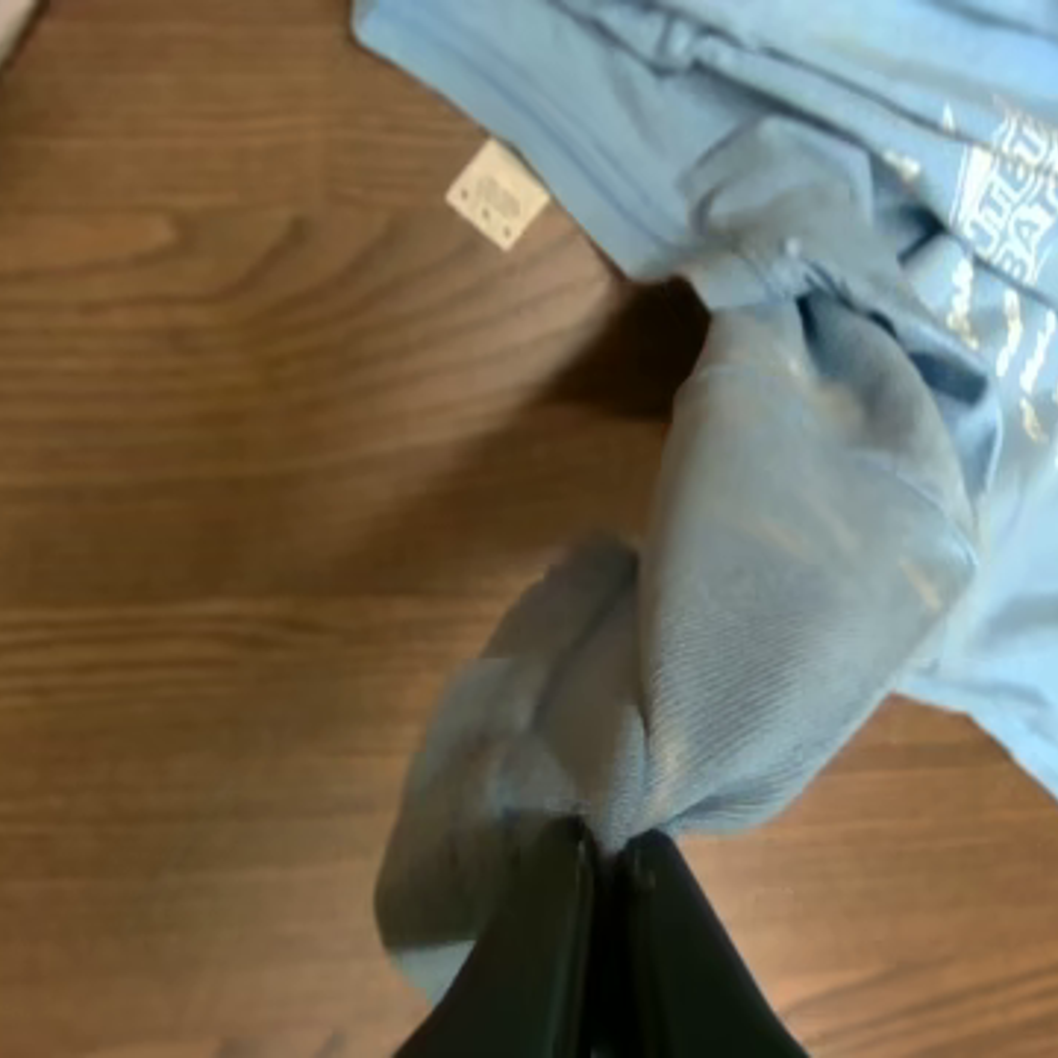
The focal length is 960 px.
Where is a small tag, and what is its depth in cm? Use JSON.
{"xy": [492, 201], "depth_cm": 30.6}
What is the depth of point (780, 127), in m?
0.31
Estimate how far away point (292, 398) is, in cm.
30.7
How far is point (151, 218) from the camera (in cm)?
29.2
